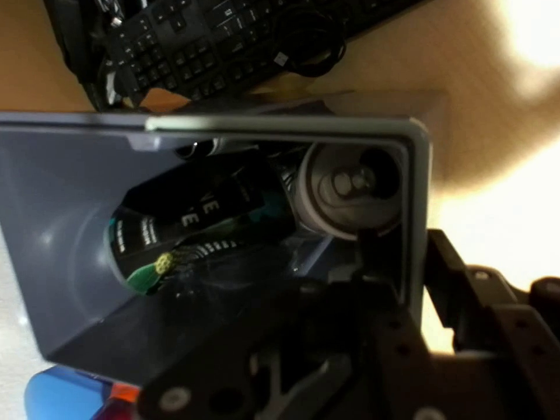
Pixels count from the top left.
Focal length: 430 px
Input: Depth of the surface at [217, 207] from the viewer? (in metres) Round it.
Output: 0.25 metres
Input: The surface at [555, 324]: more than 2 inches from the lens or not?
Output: yes
